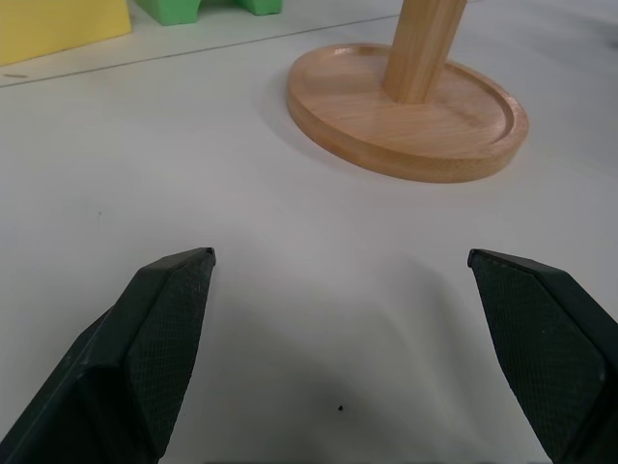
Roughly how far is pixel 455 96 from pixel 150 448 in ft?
0.720

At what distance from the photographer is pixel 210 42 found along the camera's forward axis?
10.06 inches

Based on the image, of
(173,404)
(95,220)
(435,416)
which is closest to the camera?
(173,404)

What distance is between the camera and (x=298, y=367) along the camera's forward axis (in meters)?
0.103

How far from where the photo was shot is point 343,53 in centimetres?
23.3

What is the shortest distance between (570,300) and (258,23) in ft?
0.953

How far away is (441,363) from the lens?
108mm

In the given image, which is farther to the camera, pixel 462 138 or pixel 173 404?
pixel 462 138

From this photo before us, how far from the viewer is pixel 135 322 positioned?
0.063m

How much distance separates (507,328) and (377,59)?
0.657 feet

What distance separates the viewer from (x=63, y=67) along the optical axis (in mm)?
209

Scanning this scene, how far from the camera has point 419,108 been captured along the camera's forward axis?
19.9 centimetres

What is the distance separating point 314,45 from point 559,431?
0.268 metres

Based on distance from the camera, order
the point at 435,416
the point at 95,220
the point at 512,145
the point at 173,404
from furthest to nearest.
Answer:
the point at 512,145, the point at 95,220, the point at 435,416, the point at 173,404

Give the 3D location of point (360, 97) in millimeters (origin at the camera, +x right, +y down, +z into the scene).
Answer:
(27, -72, 200)

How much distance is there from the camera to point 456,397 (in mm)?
102

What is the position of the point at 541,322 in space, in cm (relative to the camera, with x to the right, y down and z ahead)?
(4.3, 1.7, 7.0)

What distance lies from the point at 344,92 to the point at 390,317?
0.433 feet

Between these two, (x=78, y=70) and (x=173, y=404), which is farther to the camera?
(x=78, y=70)

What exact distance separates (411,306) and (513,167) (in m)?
0.114

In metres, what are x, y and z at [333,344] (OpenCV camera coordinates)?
(0.007, 0.032, 0.110)

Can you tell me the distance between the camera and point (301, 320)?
113 mm

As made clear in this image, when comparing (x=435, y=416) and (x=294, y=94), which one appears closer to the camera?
(x=435, y=416)
